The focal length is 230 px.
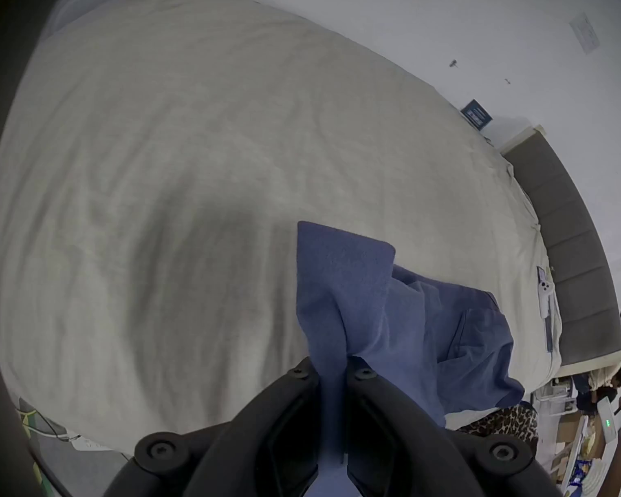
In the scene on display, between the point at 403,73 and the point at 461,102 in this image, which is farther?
the point at 461,102

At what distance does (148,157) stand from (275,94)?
0.203 metres

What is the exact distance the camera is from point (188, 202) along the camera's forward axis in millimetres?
193

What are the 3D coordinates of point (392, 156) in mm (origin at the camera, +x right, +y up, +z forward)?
(134, 157, 354)

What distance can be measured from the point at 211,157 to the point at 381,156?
0.829ft

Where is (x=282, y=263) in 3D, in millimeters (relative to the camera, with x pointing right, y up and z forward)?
(-26, -14, 210)

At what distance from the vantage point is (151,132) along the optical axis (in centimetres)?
19.8

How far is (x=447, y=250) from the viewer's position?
1.087 feet

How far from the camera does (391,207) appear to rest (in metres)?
0.304

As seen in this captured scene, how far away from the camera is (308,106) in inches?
12.28

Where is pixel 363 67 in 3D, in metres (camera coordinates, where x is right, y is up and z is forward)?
(0.131, 0.505, 0.503)

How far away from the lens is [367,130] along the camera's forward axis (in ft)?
1.158

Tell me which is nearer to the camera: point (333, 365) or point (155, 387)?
point (333, 365)

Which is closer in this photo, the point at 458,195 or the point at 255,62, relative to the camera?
the point at 255,62

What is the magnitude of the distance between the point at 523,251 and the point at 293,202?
2.462ft

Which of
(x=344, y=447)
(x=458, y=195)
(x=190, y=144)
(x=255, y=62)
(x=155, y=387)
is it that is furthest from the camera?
(x=458, y=195)

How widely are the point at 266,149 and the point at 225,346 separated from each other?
0.683ft

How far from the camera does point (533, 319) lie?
0.437 m

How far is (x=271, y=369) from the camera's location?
0.172 meters

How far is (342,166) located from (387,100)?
32.4 cm

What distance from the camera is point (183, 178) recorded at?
7.81 inches

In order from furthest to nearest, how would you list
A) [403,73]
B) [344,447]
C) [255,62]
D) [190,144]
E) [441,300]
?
[403,73] → [255,62] → [441,300] → [190,144] → [344,447]

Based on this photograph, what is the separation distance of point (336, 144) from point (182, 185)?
0.686 feet
